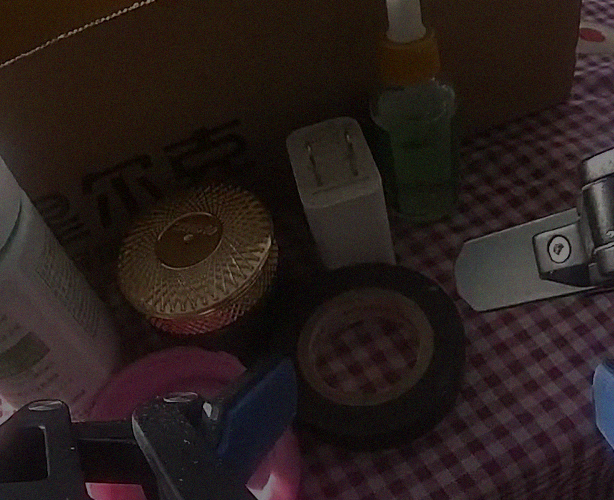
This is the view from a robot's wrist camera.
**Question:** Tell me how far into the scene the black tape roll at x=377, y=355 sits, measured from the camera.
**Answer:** Maybe 199 mm.

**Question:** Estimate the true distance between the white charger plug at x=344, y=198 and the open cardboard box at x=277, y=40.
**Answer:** My estimate is 58 mm.

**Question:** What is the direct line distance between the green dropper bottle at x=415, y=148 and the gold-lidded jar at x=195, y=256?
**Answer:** About 84 mm apart.

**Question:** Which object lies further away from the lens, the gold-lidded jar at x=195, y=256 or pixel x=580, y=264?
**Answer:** The gold-lidded jar at x=195, y=256 is further.

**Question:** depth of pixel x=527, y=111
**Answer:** Pixel x=527, y=111 sits about 264 mm away.

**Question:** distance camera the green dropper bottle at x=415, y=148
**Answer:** 213 mm or so.

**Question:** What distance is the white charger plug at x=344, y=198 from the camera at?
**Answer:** Roughly 196 mm from the viewpoint.

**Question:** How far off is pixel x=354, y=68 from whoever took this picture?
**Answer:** The camera is 218 mm from pixel x=354, y=68.

